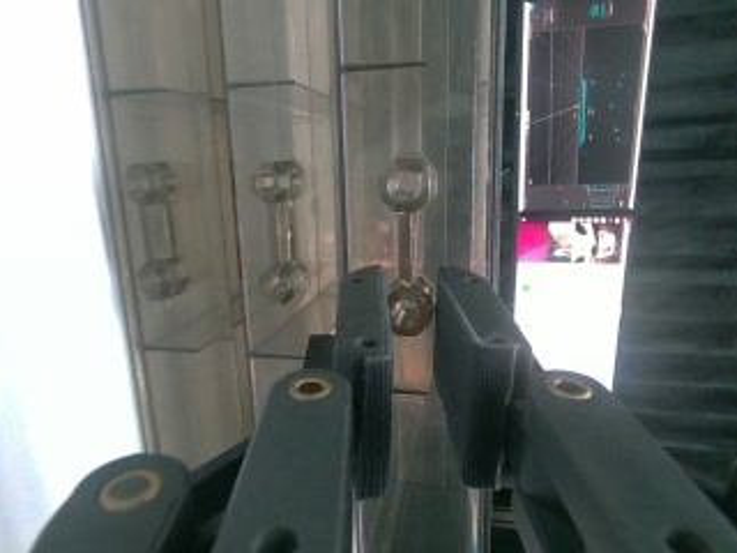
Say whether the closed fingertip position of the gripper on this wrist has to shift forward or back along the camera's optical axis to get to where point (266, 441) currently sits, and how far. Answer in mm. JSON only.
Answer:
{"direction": "back", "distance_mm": 53}

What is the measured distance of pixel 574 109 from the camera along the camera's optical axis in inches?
56.21

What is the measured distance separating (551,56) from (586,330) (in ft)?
2.612

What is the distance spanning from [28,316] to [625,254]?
155.8 centimetres

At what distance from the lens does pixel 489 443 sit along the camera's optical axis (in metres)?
0.080

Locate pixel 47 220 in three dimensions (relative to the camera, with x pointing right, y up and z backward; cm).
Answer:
(-8.0, 1.4, -12.1)

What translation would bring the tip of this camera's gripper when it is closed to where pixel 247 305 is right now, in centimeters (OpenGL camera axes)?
(-3.7, -0.1, -1.3)

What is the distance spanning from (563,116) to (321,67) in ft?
4.933

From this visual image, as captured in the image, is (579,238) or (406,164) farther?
(579,238)

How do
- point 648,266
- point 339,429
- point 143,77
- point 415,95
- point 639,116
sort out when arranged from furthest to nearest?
point 648,266 → point 639,116 → point 143,77 → point 415,95 → point 339,429

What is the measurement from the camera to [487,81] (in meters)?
0.097

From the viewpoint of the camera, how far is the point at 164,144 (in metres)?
0.122

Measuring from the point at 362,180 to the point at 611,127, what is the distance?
1.526 metres

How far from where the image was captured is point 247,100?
10.8 cm

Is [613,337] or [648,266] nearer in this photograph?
[613,337]

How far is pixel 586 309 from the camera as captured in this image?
58.30 inches

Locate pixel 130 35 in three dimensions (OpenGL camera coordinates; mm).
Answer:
(-61, 62, -126)

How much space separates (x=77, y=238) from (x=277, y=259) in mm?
58

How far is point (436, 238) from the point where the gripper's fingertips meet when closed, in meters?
0.018

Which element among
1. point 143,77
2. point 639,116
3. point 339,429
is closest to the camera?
point 339,429

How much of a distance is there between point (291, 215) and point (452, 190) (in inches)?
1.43

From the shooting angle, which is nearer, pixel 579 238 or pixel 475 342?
pixel 475 342

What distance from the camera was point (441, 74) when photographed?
0.097 m

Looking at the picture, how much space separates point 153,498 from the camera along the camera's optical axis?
5.3 centimetres

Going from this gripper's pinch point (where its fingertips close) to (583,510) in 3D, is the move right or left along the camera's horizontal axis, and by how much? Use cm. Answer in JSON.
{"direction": "right", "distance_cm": 1.7}

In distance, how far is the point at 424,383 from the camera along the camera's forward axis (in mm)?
118

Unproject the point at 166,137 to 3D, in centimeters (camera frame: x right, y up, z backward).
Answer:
(-4.9, 3.4, -12.1)
